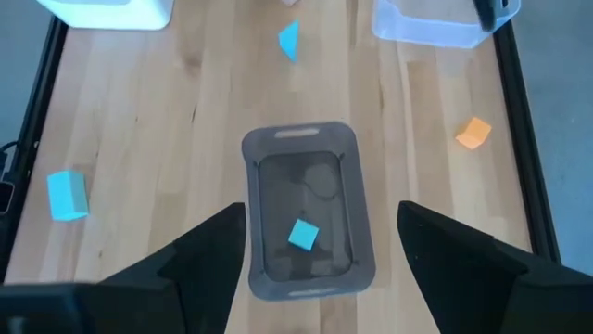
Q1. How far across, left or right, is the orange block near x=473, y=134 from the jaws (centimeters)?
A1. Right: 24.0 centimeters

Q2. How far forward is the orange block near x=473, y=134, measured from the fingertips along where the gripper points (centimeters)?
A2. 31.6 centimeters

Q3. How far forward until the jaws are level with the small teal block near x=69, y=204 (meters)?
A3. 0.262 meters

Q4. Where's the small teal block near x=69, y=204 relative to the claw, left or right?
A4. Left

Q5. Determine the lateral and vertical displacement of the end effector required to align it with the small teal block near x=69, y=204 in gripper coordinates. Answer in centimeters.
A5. Left: 32.0 centimeters and down: 13.6 centimeters

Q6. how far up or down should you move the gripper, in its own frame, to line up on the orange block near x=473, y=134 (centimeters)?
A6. Down: 5.3 centimeters

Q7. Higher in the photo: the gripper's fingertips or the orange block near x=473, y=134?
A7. The orange block near x=473, y=134

